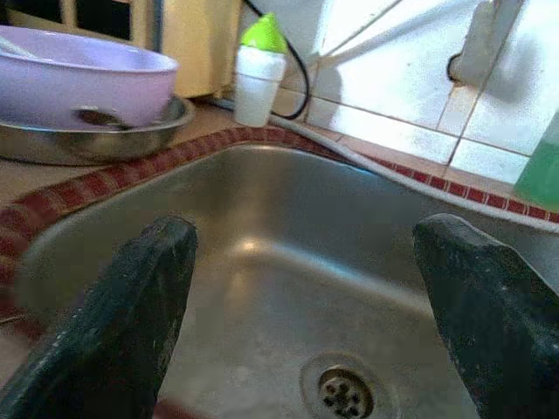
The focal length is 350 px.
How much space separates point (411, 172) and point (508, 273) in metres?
0.323

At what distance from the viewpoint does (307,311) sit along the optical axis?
0.367 m

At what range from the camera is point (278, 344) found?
12.83 inches

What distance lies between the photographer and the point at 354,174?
37.1cm

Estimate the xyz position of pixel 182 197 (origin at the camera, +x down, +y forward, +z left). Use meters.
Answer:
(-0.007, 0.301, 0.082)

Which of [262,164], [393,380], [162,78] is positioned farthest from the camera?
[262,164]

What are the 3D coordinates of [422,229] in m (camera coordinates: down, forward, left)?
(0.007, 0.096, -0.040)

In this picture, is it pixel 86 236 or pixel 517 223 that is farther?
pixel 517 223

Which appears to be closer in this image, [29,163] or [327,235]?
[29,163]

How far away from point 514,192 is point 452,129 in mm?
97

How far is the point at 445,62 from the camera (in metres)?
0.388

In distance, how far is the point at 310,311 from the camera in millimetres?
367

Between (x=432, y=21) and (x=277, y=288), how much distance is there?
338 mm

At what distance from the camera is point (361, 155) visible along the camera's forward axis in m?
0.386

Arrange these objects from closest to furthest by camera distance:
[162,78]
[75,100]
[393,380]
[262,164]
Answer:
[75,100] < [162,78] < [393,380] < [262,164]

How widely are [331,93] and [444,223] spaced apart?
0.382 m

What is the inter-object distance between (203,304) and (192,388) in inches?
3.07

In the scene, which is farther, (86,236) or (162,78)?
(162,78)

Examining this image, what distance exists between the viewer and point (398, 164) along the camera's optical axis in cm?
38.5

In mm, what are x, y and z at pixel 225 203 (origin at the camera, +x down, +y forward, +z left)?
(-2, 375, 56)

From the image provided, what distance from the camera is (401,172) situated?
1.201 feet

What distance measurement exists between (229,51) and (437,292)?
413mm

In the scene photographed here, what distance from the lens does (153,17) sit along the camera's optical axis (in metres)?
0.318
